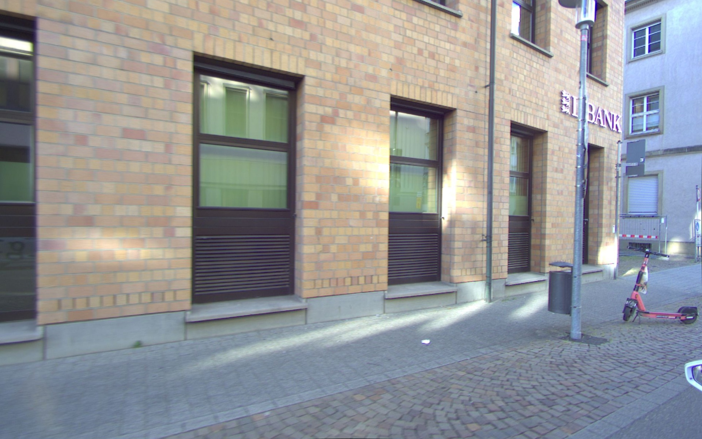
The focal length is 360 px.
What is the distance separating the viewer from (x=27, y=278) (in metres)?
4.19

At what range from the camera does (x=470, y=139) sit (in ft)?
22.4

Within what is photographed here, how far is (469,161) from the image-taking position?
689cm

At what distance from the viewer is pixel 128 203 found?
4176 mm

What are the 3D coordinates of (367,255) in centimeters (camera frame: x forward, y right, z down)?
(580, 23, 51)

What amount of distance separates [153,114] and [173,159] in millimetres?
551

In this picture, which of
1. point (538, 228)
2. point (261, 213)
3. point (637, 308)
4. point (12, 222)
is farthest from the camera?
point (538, 228)

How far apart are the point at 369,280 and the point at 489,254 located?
2.74 meters

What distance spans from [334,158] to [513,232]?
16.7ft

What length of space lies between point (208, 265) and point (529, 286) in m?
6.65

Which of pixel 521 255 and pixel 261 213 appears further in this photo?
pixel 521 255

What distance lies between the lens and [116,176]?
4121 millimetres

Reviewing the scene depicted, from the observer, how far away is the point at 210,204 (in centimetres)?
506

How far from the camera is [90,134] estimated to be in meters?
3.98

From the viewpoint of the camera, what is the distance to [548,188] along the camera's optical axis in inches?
330

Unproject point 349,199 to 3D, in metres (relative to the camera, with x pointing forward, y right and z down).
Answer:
(5.59, -0.07, -0.33)

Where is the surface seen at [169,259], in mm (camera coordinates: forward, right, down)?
(4391, -2242, 433)

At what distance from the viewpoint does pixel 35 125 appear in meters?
3.76

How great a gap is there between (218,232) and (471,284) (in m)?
4.68

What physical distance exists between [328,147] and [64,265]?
138 inches

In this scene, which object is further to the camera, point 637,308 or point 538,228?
point 538,228

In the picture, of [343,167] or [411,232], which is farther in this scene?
[411,232]

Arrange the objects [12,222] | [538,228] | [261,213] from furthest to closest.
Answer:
[538,228] → [261,213] → [12,222]
